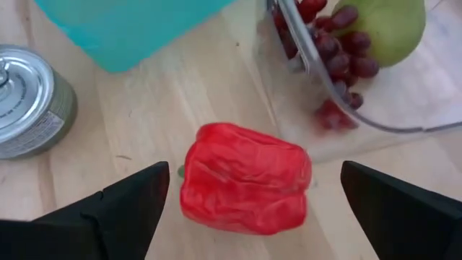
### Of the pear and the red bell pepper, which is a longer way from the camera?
The pear.

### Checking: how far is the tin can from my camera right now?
167 millimeters.

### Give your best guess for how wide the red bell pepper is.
69 millimeters.

